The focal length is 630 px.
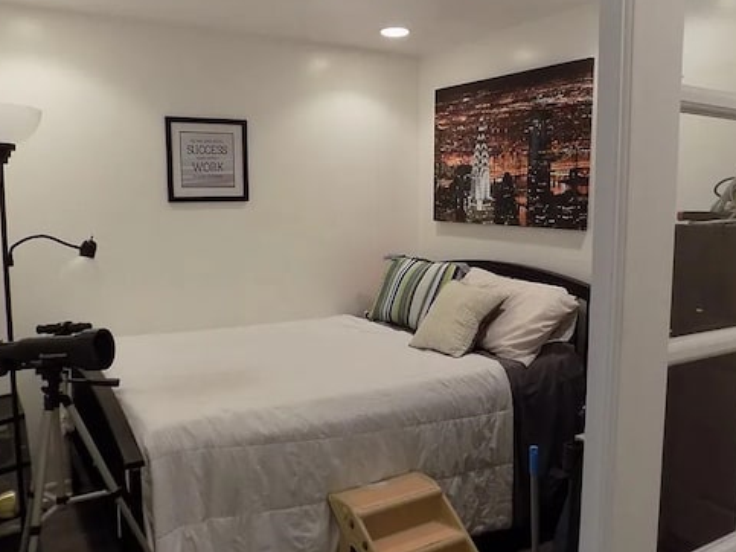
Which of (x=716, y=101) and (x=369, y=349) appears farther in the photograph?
(x=369, y=349)

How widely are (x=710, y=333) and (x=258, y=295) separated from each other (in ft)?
10.1

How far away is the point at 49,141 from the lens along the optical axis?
3.13 metres

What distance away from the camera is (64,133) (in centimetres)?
316

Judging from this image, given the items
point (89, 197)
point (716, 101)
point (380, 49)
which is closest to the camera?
point (716, 101)

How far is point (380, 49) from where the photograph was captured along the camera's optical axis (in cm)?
390

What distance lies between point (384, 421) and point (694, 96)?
1751 millimetres

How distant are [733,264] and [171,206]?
301 centimetres

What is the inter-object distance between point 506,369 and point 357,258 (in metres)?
1.59

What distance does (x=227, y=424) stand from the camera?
6.88 feet

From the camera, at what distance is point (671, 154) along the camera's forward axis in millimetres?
787

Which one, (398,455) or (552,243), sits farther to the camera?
(552,243)

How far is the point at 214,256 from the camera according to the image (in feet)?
11.8

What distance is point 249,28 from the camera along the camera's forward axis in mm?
3430

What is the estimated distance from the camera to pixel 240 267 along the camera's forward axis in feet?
12.1

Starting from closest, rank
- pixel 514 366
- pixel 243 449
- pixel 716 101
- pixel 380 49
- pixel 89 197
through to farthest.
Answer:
pixel 716 101 → pixel 243 449 → pixel 514 366 → pixel 89 197 → pixel 380 49

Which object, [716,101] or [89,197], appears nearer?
[716,101]

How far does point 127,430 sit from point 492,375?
1.43 m

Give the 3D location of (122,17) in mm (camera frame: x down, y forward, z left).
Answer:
(-1318, 3211, 1252)

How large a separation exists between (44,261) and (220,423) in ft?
5.38

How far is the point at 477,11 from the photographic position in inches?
122

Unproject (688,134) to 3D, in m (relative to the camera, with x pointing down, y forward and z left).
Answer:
(-0.19, 0.84, -0.43)

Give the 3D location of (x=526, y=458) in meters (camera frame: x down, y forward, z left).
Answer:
(0.77, 2.66, -0.67)
